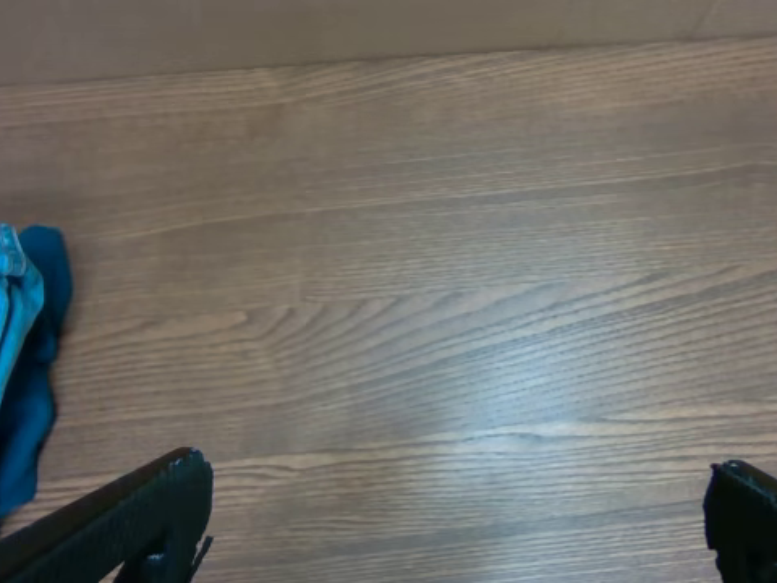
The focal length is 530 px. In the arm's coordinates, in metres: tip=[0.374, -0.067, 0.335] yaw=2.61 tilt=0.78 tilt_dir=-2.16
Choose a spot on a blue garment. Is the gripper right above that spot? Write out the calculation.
Blue garment: at (25, 421)
Spot straight below the gripper: (438, 469)
Offset right in the image ≈ -0.312 m
Offset up in the image ≈ 0.031 m
Image right, in the arm's axes = (cos(yaw), sin(yaw)) = (cos(2.61), sin(2.61)) = (-0.862, 0.507)
Image up, in the arm's axes = (-sin(yaw), cos(yaw)) = (-0.507, -0.862)
Move = offset right * image right + offset up * image up = -0.312 * (-0.862, 0.507) + 0.031 * (-0.507, -0.862) = (0.253, -0.185) m
Goal = tip + move = (0.374, -0.067) + (0.253, -0.185) = (0.627, -0.252) m
Distance to move = sqrt(0.253^2 + (-0.185)^2) = 0.313 m
Lined up (within 0.02 m)? 0.313 >= 0.02, so no
